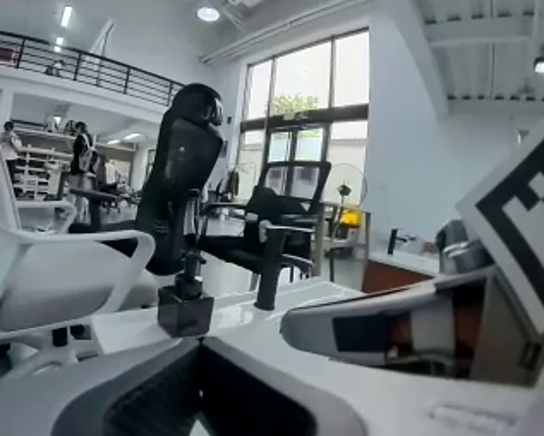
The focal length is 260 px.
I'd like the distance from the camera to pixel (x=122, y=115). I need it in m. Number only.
4.813
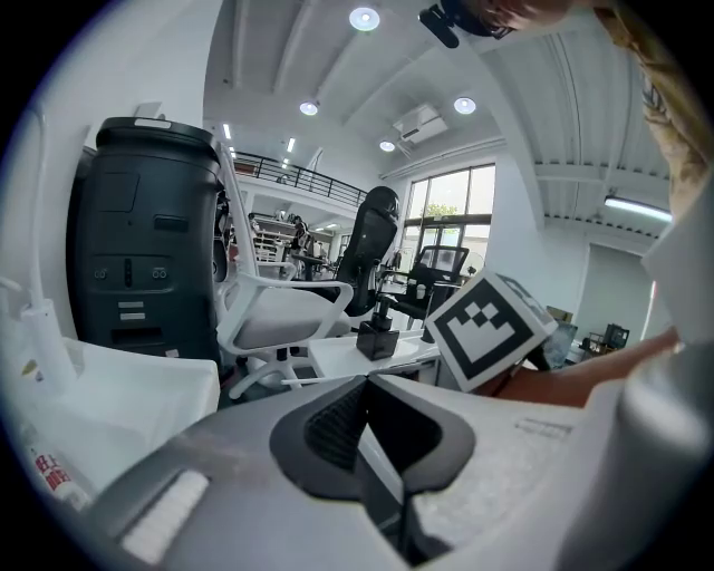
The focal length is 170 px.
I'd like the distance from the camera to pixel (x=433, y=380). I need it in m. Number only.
0.127
